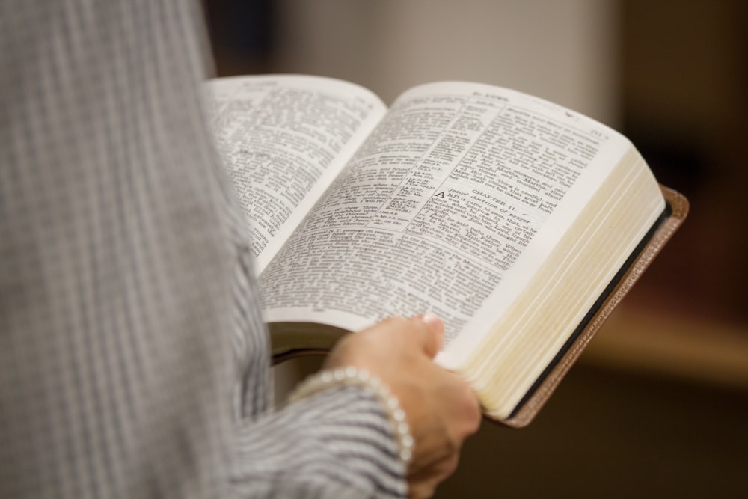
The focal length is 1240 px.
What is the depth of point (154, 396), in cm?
50.4
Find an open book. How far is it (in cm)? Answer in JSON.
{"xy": [440, 221], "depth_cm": 71.0}
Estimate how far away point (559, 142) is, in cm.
75.5
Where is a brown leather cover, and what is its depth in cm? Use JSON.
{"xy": [603, 310], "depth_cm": 72.7}
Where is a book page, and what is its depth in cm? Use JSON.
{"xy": [443, 209], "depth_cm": 71.7}
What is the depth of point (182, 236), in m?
0.51
